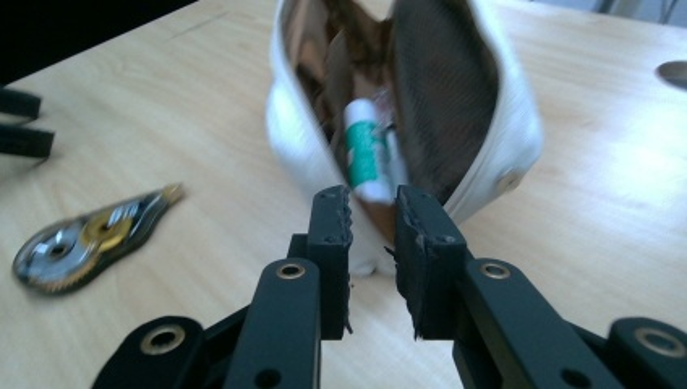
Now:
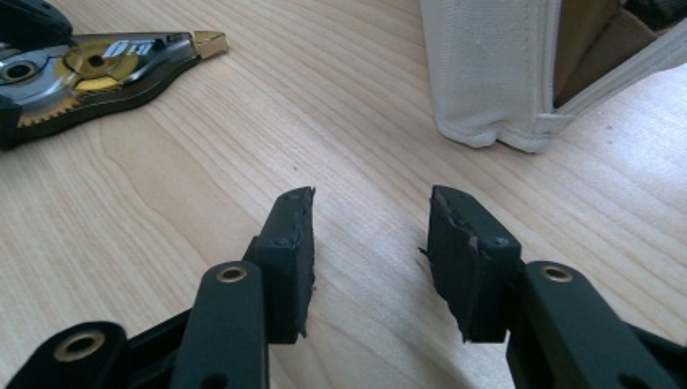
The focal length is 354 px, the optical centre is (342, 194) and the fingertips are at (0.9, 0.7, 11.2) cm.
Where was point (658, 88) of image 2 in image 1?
[492, 214]
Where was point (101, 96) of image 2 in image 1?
[114, 250]
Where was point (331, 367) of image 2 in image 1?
out of view
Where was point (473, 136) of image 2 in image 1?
[360, 270]
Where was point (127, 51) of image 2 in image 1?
[123, 214]
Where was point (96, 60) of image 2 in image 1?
[105, 226]
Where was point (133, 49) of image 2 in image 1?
[127, 211]
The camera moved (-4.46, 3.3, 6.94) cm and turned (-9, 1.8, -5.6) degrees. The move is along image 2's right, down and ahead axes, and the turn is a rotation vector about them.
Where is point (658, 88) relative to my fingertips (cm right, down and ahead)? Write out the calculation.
Match in image 1: (492, 214)
Lens distortion: small
Corrected for the turn = (492, 214) rotated by (9, -1.8, 5.6) degrees = (479, 172)
Shift in x = 479 - 658 = -179 px
Pixels from centre = 479 - 342 = 137 px
Depth = (focal length * move right - pixels from centre * move ahead) / shift = (354 * (-4.46) - 137 * 6.94) / (-179) = (-1578.84 - 950.78) / (-179) = -2529.62 / (-179) = 14.1 cm
Right of the camera = (x - centre x) * depth / focal length = (658 - 342) * 14.1 / 354 = 12.6 cm
Down from the camera = (y - centre y) * depth / focal length = (88 - 194) * 14.1 / 354 = -4.2 cm
From the fingertips = (right, down, depth) - fingertips = (12.6, -4.2, 14.1) - (0.9, 0.7, 11.2) = (11.7, -4.9, 2.9) cm
Is that point where the fingertips would close? no
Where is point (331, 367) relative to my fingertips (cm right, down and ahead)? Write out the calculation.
Match in image 1: out of view, so can't triangulate
Depth by eye ≈ 9.4 cm
Right of the camera = (x - centre x) * depth / focal length = (331 - 342) * 9.4 / 354 = -0.3 cm
Down from the camera = (y - centre y) * depth / focal length = (367 - 194) * 9.4 / 354 = 4.6 cm
From the fingertips = (right, down, depth) - fingertips = (-0.3, 4.6, 9.4) - (0.9, 0.7, 11.2) = (-1.2, 3.9, -1.8) cm
Is that point where the fingertips would close? no
